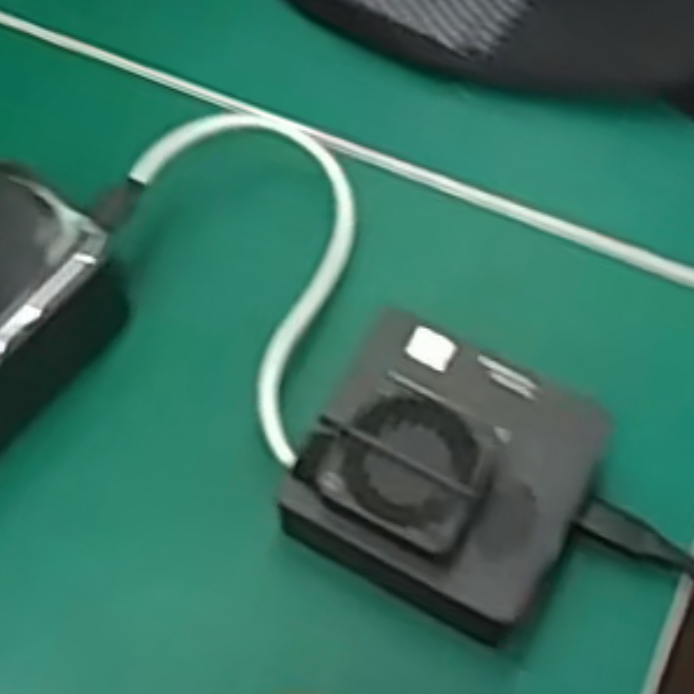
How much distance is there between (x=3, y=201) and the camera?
42.0cm

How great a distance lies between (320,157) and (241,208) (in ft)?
0.104

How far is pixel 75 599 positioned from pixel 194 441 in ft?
0.202

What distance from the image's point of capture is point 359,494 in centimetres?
38.5

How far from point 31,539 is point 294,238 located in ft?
0.422

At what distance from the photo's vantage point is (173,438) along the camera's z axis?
0.445 m

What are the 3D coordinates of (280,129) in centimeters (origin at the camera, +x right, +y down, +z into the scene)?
(-2.3, -7.4, 46.2)

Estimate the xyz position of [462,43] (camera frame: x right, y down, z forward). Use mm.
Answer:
(41, -109, 489)

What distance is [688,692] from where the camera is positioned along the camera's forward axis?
70.5cm

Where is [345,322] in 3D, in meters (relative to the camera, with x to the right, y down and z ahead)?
(-0.001, -0.008, 0.454)

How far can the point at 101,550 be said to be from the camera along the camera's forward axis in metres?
0.438

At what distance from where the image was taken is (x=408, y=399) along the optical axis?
399 millimetres

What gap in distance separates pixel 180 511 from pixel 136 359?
0.051 meters

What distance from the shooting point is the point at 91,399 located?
447mm

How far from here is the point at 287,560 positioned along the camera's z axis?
433mm

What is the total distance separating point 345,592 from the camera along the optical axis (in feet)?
1.403

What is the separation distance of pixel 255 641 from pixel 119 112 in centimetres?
21.2
